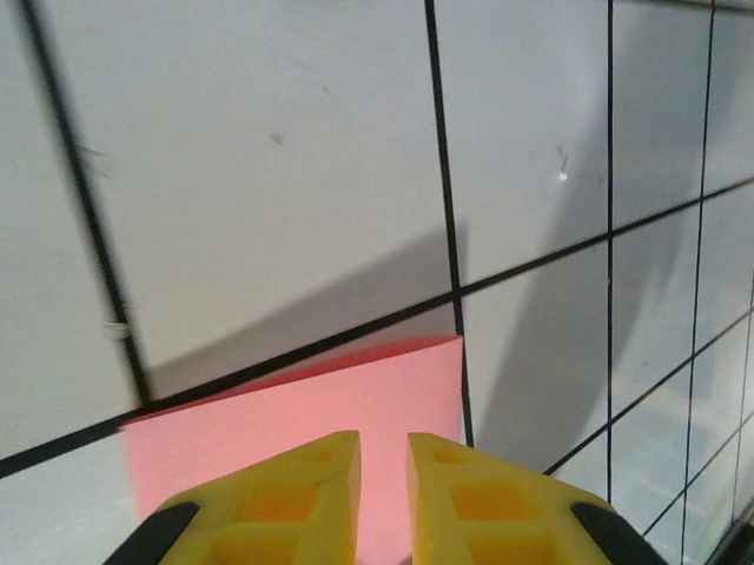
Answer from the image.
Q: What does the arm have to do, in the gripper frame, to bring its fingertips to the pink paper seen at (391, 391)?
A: 4 millimetres to the right, 24 millimetres down, 49 millimetres forward
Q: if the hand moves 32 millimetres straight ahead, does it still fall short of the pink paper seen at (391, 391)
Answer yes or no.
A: yes
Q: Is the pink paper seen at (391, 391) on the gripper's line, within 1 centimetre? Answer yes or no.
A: no
